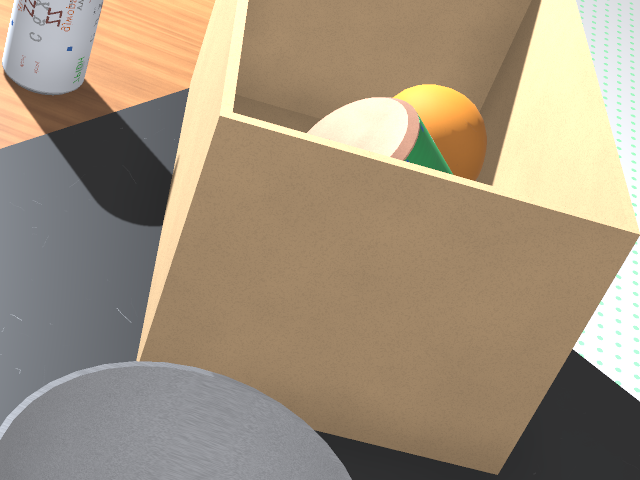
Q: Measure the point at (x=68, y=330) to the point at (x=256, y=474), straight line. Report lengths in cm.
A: About 14.2 centimetres.
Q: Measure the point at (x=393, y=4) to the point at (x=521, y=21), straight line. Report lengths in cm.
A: About 8.5 centimetres.
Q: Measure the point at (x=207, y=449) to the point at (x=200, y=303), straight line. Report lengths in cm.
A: About 7.1 centimetres.
